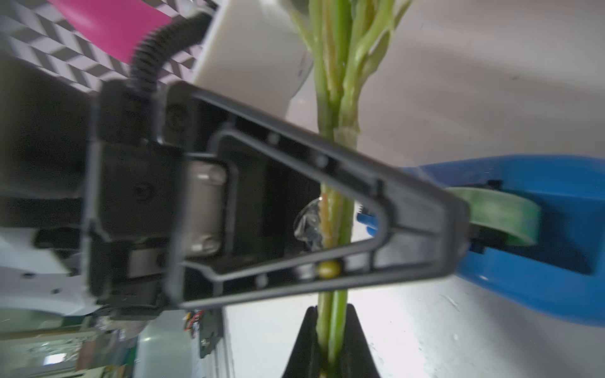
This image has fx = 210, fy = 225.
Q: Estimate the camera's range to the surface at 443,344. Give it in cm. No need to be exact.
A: 12 centimeters.
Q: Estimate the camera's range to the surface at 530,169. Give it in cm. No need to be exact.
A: 9 centimeters.
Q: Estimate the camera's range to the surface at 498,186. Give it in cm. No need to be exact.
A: 10 centimeters.
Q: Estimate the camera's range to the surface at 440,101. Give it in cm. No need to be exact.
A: 16 centimeters.
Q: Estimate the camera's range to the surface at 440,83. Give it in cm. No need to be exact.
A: 16 centimeters.
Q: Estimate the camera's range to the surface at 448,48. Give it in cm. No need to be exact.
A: 16 centimeters.
